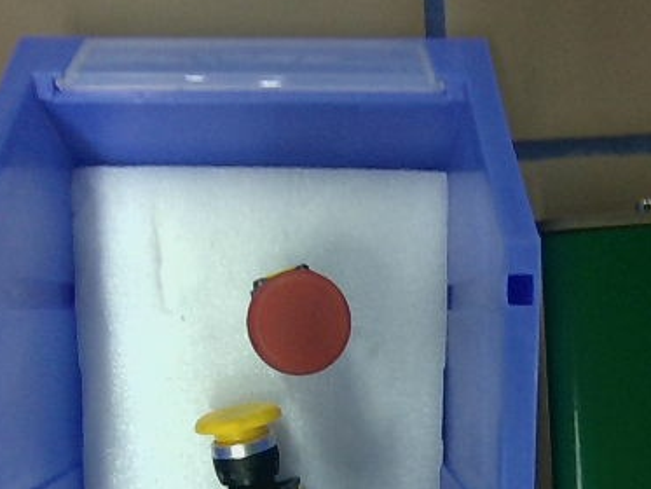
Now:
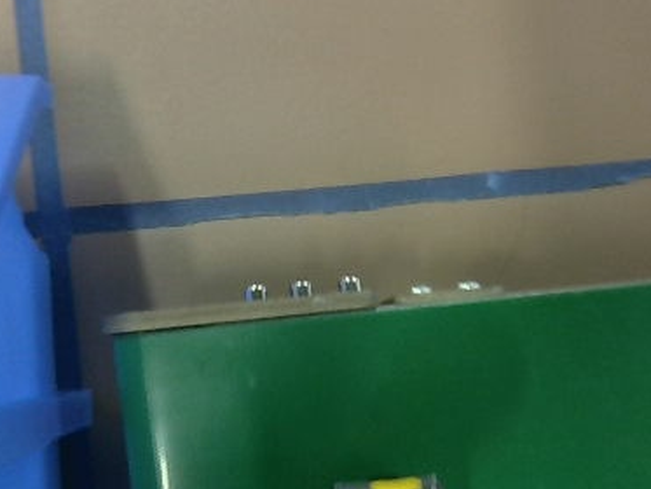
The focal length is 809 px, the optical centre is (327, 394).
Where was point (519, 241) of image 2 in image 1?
out of view
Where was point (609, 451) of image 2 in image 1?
out of view
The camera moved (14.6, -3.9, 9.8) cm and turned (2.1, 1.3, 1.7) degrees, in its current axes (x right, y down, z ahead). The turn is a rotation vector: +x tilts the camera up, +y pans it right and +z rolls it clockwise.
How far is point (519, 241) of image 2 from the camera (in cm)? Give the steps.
Match in image 1: out of view, so can't triangulate
Estimated depth ≈ 31.1 cm
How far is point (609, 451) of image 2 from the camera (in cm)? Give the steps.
Match in image 1: out of view, so can't triangulate
Estimated depth ≈ 24.5 cm
